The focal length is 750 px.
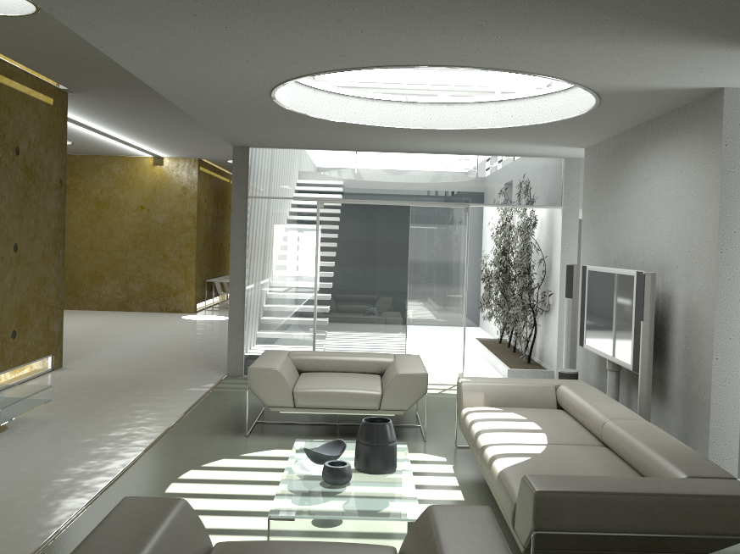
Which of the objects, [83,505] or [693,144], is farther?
[693,144]

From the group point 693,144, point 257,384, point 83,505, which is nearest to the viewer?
point 83,505

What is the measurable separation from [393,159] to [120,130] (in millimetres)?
5522

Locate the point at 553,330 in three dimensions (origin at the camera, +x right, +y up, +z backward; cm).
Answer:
(223, -65, -909)

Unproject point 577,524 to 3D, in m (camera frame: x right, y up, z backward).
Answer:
(0.89, -1.07, -3.24)

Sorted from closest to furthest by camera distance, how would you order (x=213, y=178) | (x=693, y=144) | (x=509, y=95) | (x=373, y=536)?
(x=373, y=536) → (x=693, y=144) → (x=509, y=95) → (x=213, y=178)

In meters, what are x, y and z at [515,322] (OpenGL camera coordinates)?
(1.87, -0.58, -9.62)

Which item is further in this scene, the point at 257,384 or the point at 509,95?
the point at 509,95

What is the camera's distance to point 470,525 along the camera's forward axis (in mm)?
2800

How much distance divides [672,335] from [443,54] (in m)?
2.82

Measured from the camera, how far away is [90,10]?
12.0ft

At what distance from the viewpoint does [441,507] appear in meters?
2.99

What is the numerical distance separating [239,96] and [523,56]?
2.38 m

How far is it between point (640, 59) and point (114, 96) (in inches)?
270

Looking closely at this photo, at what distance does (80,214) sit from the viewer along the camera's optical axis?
15.9 m

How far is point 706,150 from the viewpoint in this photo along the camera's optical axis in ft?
16.6

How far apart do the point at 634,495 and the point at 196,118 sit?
5094 millimetres

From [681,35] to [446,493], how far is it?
121 inches

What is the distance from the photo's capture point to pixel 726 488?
332cm

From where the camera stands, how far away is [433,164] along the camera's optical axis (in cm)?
882

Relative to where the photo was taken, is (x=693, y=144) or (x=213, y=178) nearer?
(x=693, y=144)

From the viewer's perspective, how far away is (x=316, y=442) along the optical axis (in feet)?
17.4

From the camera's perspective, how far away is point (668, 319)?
565cm
